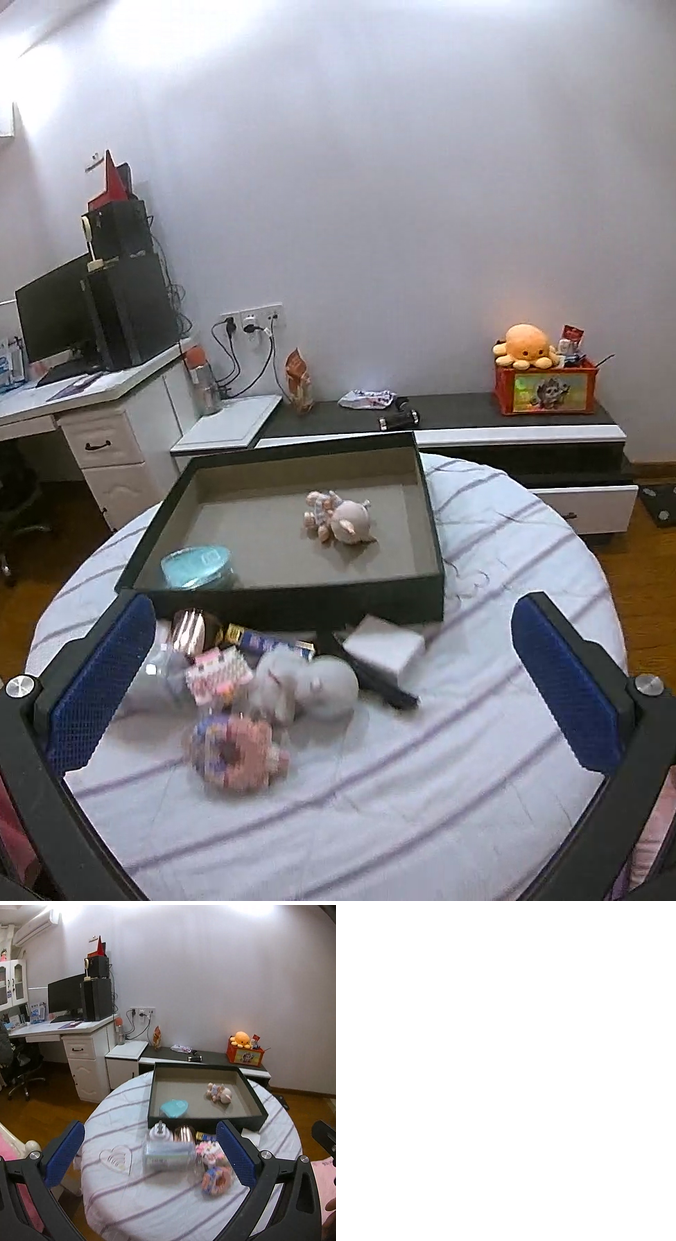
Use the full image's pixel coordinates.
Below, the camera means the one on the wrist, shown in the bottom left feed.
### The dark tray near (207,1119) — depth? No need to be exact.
Around 30 cm.

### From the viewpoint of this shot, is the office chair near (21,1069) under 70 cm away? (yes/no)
No.

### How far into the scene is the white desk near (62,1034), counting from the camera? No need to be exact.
Around 105 cm.

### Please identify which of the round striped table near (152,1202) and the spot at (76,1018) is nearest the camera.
The round striped table near (152,1202).

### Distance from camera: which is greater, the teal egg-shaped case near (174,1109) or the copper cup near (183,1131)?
The teal egg-shaped case.

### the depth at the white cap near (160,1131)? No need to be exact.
Around 27 cm.

